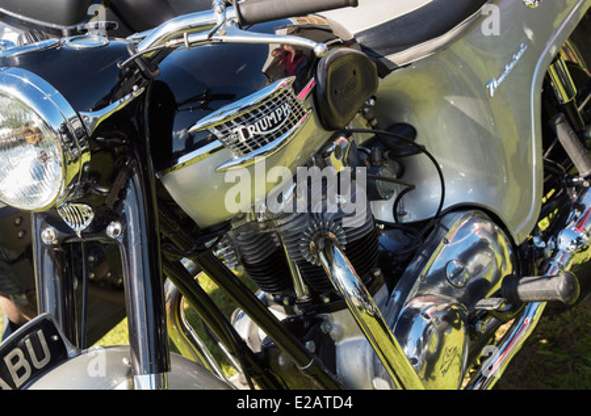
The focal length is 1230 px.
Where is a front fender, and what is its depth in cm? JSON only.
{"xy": [120, 373], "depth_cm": 177.4}
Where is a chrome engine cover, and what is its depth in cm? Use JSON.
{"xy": [423, 306], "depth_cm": 222.2}
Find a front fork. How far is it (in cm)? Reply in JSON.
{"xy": [134, 270], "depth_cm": 173.3}
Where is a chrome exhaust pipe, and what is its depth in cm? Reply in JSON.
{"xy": [367, 314], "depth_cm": 197.8}
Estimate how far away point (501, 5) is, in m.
2.353
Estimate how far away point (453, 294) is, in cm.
228.4
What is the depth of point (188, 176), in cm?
182.3
